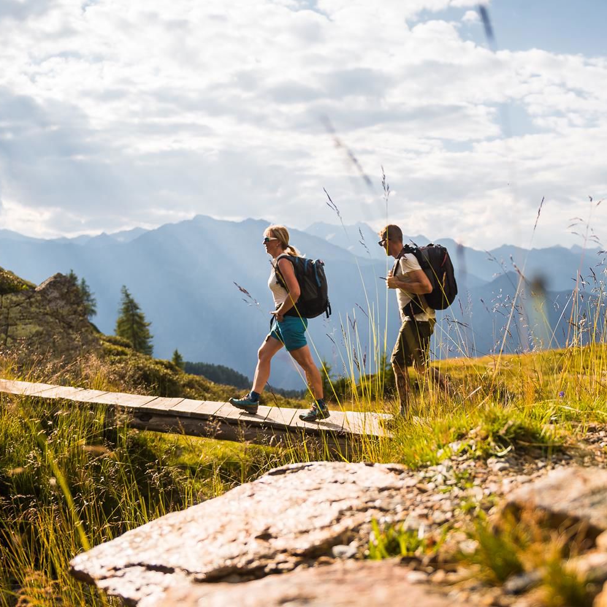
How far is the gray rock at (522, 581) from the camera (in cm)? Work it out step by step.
Endpoints: (503, 589), (542, 575)
Physical span ≈ 12.4 cm
Span in the image = √((542 − 503)² + (589 − 575)²) = 41 px
Focal length ≈ 580 px
Depth = focal length × physical span ÷ span in the image = 580 × 12.4 ÷ 41 = 175.4 cm
